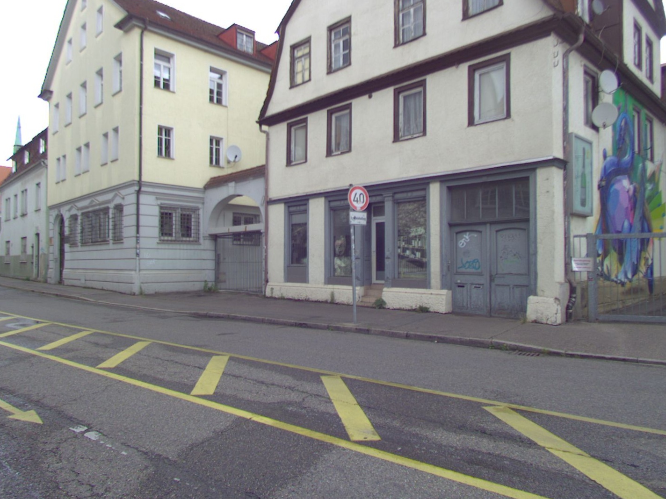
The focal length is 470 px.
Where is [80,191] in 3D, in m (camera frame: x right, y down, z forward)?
(-12.58, -2.82, 22.26)

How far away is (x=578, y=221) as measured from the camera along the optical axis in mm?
11974

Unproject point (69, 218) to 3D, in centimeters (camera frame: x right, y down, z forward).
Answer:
(-1392, -159, 2349)

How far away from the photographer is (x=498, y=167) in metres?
11.8

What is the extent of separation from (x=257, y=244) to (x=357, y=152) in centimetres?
968

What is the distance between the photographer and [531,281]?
1151cm

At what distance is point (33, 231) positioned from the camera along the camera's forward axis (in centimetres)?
2834

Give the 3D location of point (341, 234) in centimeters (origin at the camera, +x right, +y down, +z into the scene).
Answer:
(25, -49, 1545)

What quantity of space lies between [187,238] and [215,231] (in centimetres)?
138

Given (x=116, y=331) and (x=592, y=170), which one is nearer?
(x=116, y=331)

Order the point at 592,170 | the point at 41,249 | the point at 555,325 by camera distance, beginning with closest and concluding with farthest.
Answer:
1. the point at 555,325
2. the point at 592,170
3. the point at 41,249

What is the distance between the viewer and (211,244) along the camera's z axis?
20.7 m

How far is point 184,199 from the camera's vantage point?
65.6 feet

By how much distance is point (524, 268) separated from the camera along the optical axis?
11.7 m

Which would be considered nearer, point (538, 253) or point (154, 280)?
point (538, 253)

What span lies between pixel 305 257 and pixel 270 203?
2549mm

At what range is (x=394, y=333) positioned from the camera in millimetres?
9921

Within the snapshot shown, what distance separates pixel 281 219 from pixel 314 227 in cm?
172

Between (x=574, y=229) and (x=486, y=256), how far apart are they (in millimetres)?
2009

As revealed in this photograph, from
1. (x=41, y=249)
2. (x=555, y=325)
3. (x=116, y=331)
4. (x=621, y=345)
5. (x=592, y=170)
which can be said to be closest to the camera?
(x=621, y=345)

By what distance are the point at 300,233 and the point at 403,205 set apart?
4250mm

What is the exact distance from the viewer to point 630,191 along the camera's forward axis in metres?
15.1

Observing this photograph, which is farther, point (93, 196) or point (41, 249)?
point (41, 249)
